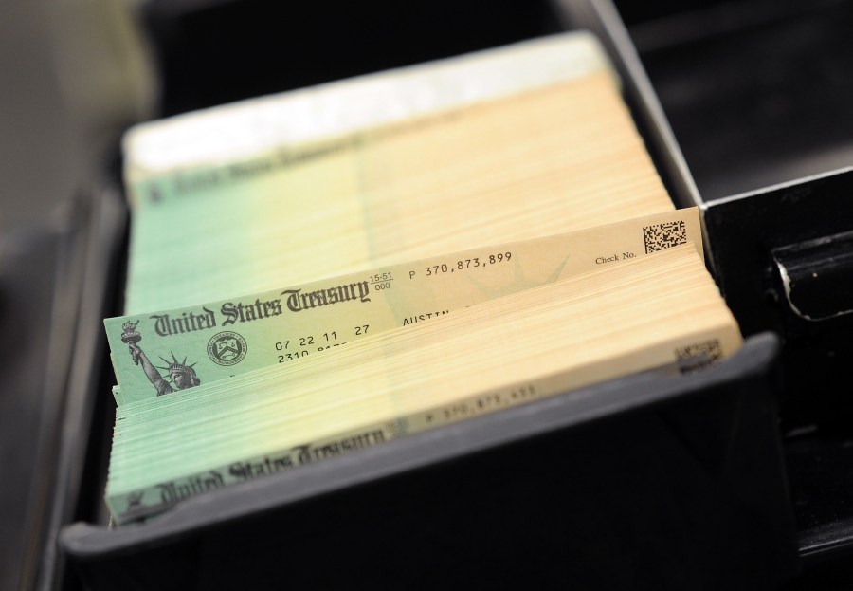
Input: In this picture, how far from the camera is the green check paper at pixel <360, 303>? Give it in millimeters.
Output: 376 millimeters
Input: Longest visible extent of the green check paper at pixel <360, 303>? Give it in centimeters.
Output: 18.3 centimeters
